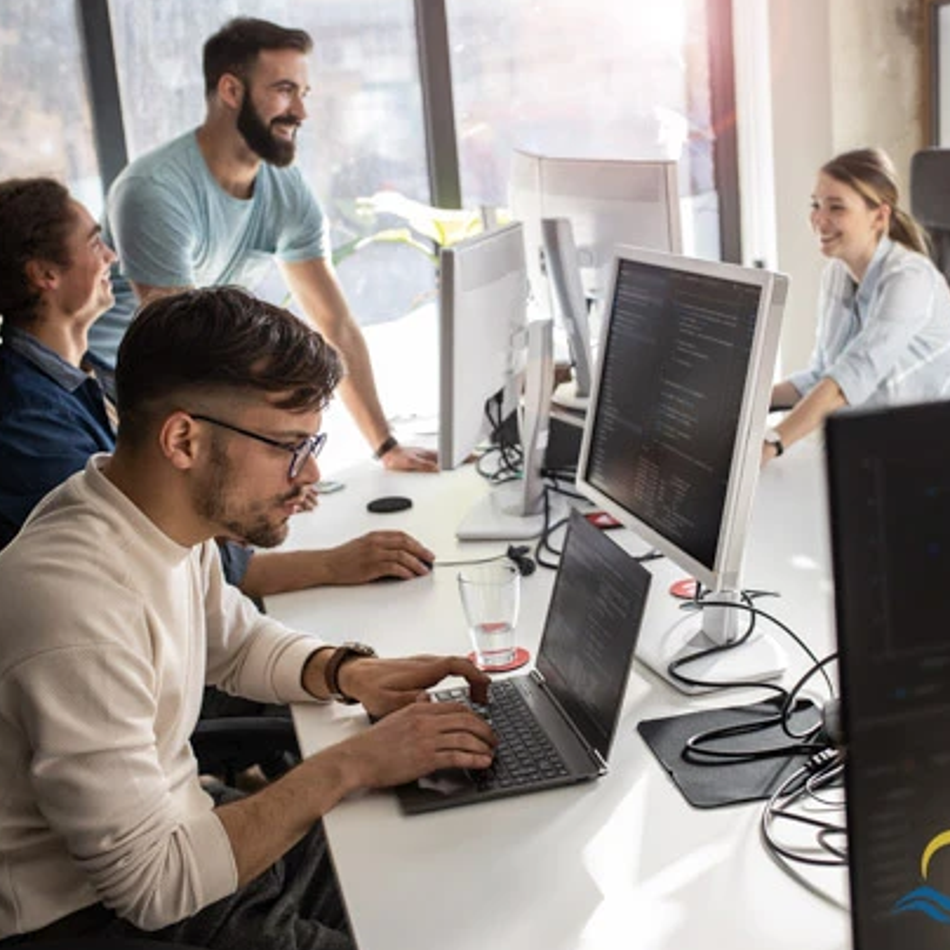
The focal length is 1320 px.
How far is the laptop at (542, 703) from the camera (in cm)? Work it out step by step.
Edge pixels: (591, 523), (408, 815)
True size ≈ 37.8 cm
Size in the image = √((591 − 408)² + (815 − 523)²) = 345 px
Depth = focal length × true size / size in the image = 1320 × 37.8 / 345 = 144.6 cm
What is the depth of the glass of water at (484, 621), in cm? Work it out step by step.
Edge pixels: (485, 561), (507, 671)
True size ≈ 14.4 cm
Size in the image = √((507 − 485)² + (671 − 561)²) = 112 px
Depth = focal length × true size / size in the image = 1320 × 14.4 / 112 = 169.7 cm
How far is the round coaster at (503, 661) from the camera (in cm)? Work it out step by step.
Edge pixels: (471, 661), (531, 655)
True size ≈ 7.8 cm
Size in the image = √((531 − 471)² + (661 − 655)²) = 60 px
Depth = focal length × true size / size in the image = 1320 × 7.8 / 60 = 171.6 cm
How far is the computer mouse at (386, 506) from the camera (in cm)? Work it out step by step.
Edge pixels: (366, 507), (413, 502)
True size ≈ 9.1 cm
Size in the image = √((413 − 366)² + (507 − 502)²) = 47 px
Depth = focal length × true size / size in the image = 1320 × 9.1 / 47 = 255.6 cm
